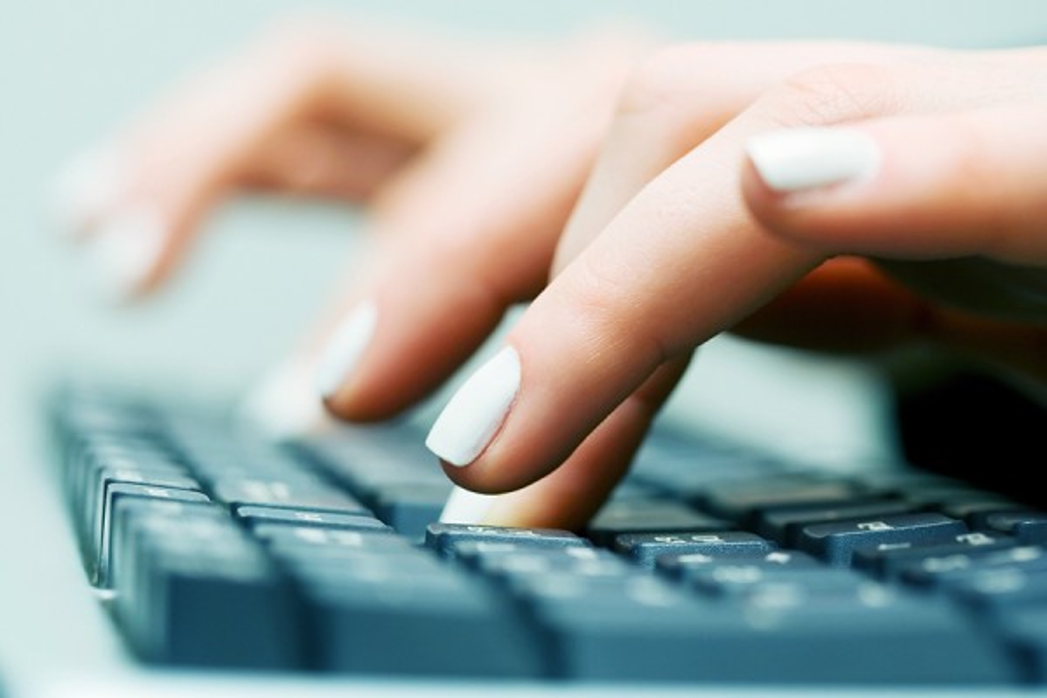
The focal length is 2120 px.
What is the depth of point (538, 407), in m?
0.242
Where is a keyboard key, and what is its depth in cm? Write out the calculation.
Pixel: (417, 627)
Endpoints: (309, 613), (540, 648)
Size in pixels = sqrt((540 - 309)^2 + (648 - 613)^2) = 234 px
Real size ≈ 2.0 cm
Depth = focal length * real size / size in pixels = 2120 * 2.0 / 234 = 18.1 cm
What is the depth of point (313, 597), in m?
0.184
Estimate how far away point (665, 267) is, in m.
0.240
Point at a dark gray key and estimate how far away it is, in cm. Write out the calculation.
Pixel: (773, 641)
Endpoints: (536, 620), (1000, 648)
Size in pixels = sqrt((1000 - 536)^2 + (648 - 620)^2) = 465 px
Real size ≈ 4.0 cm
Depth = focal length * real size / size in pixels = 2120 * 4.0 / 465 = 18.2 cm
